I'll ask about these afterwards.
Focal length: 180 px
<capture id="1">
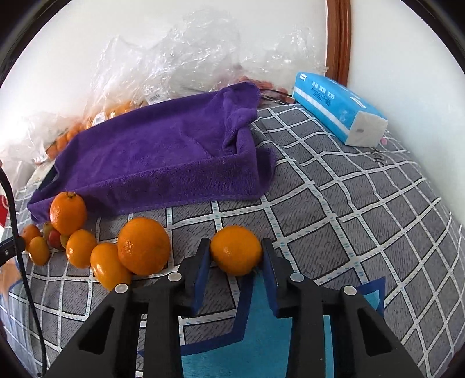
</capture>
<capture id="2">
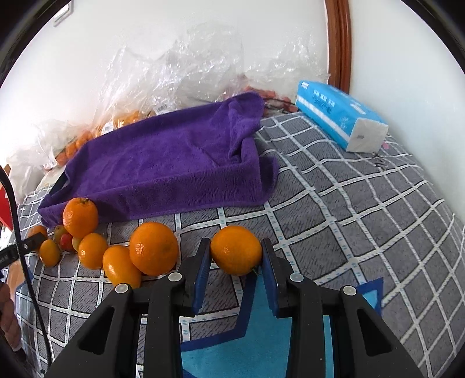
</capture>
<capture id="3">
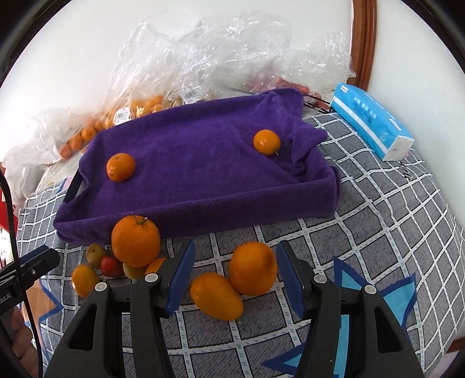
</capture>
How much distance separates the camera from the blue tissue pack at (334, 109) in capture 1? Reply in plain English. Looks like 19.2 cm.
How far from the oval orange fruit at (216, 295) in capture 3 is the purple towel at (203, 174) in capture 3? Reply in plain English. Roughly 13.5 cm.
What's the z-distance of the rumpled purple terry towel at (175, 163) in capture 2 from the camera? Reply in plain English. The depth is 21.9 cm.
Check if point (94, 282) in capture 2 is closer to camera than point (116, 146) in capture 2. yes
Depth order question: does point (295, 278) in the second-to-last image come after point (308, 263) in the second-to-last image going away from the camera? no
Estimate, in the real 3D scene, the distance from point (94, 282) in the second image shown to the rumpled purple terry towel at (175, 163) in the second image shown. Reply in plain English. 17.0 cm or so.
